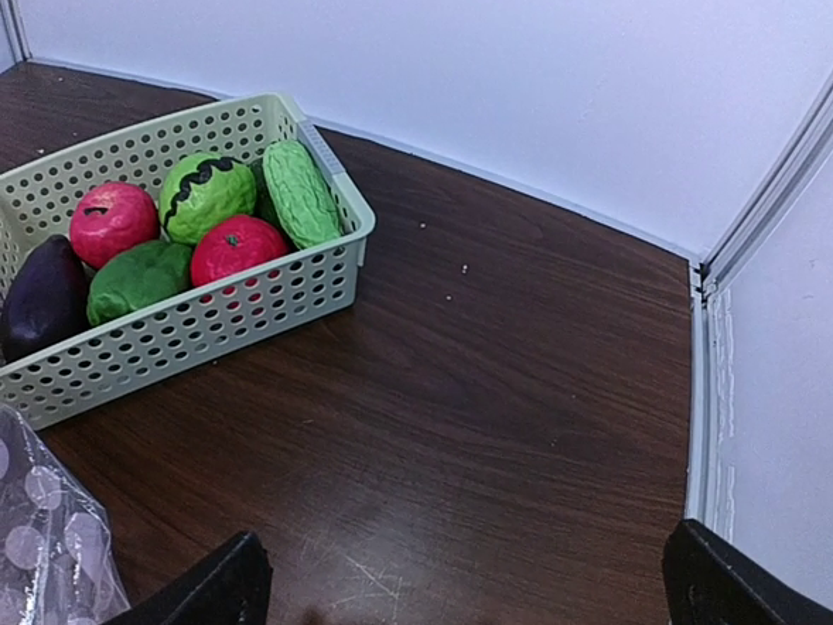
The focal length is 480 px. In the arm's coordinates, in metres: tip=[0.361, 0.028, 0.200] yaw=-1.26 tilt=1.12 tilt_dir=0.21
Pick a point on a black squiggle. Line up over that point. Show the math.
Black squiggle: pixel (202, 174)
Spot straight below the gripper: (402, 608)
Error right in the picture ~ -0.168 m
Error up in the picture ~ 0.246 m
Picture right, in the arm's axes = (cos(yaw), sin(yaw)) = (cos(-1.26), sin(-1.26)) = (0.306, -0.952)
Picture up, in the arm's axes = (-sin(yaw), cos(yaw)) = (0.952, 0.306)
Move = error right * picture right + error up * picture up = -0.168 * (0.306, -0.952) + 0.246 * (0.952, 0.306) = (0.183, 0.235) m
Target = tip + move = (0.361, 0.028) + (0.183, 0.235) = (0.544, 0.263) m
Distance to move = sqrt(0.183**2 + 0.235**2) = 0.298 m
Lined up before the move (within 0.02 m)? 0.298 >= 0.02, so no
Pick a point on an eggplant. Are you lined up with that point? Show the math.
Eggplant: pixel (45, 304)
Spot straight below the gripper: (402, 608)
Error right in the picture ~ -0.244 m
Error up in the picture ~ 0.126 m
Picture right, in the arm's axes = (cos(yaw), sin(yaw)) = (cos(-1.26), sin(-1.26)) = (0.306, -0.952)
Picture up, in the arm's axes = (-sin(yaw), cos(yaw)) = (0.952, 0.306)
Move = error right * picture right + error up * picture up = -0.244 * (0.306, -0.952) + 0.126 * (0.952, 0.306) = (0.045, 0.271) m
Target = tip + move = (0.361, 0.028) + (0.045, 0.271) = (0.406, 0.299) m
Distance to move = sqrt(0.045**2 + 0.271**2) = 0.275 m
Lined up (within 0.02 m)? 0.275 >= 0.02, so no
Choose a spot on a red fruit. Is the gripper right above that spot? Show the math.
Red fruit: pixel (115, 219)
Spot straight below the gripper: (402, 608)
Error right in the picture ~ -0.229 m
Error up in the picture ~ 0.208 m
Picture right, in the arm's axes = (cos(yaw), sin(yaw)) = (cos(-1.26), sin(-1.26)) = (0.306, -0.952)
Picture up, in the arm's axes = (-sin(yaw), cos(yaw)) = (0.952, 0.306)
Move = error right * picture right + error up * picture up = -0.229 * (0.306, -0.952) + 0.208 * (0.952, 0.306) = (0.128, 0.282) m
Target = tip + move = (0.361, 0.028) + (0.128, 0.282) = (0.489, 0.310) m
Distance to move = sqrt(0.128**2 + 0.282**2) = 0.310 m
Lined up (within 0.02 m)? 0.310 >= 0.02, so no
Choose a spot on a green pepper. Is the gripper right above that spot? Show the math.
Green pepper: pixel (149, 273)
Spot straight below the gripper: (402, 608)
Error right in the picture ~ -0.180 m
Error up in the picture ~ 0.165 m
Picture right, in the arm's axes = (cos(yaw), sin(yaw)) = (cos(-1.26), sin(-1.26)) = (0.306, -0.952)
Picture up, in the arm's axes = (-sin(yaw), cos(yaw)) = (0.952, 0.306)
Move = error right * picture right + error up * picture up = -0.180 * (0.306, -0.952) + 0.165 * (0.952, 0.306) = (0.102, 0.222) m
Target = tip + move = (0.361, 0.028) + (0.102, 0.222) = (0.463, 0.250) m
Distance to move = sqrt(0.102**2 + 0.222**2) = 0.244 m
Lined up (within 0.02 m)? 0.244 >= 0.02, so no
